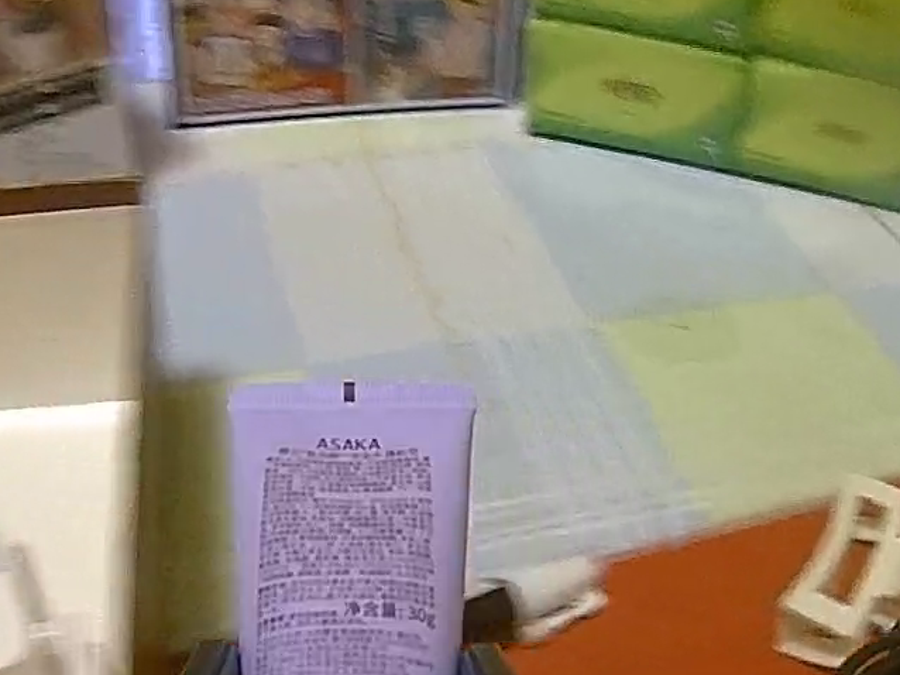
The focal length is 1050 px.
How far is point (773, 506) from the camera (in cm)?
42.9
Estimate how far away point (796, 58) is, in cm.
54.9
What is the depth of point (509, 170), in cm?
61.8
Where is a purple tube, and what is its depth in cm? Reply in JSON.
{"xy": [349, 478], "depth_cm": 16.8}
